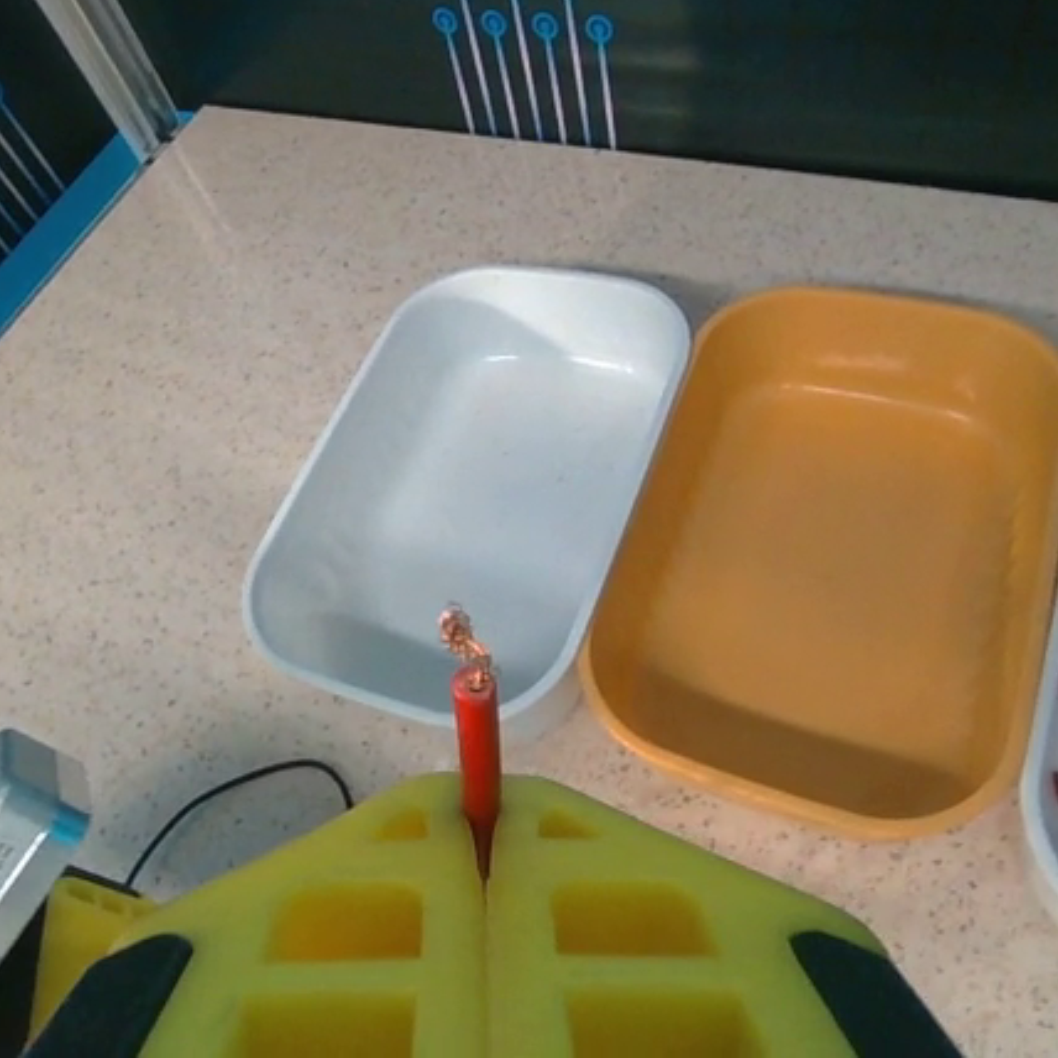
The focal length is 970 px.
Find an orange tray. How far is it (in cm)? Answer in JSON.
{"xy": [819, 631], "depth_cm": 43.1}
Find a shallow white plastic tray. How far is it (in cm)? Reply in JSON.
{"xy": [473, 475], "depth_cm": 52.3}
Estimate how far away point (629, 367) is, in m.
0.523
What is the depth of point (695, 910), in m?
0.068
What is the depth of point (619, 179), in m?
0.635
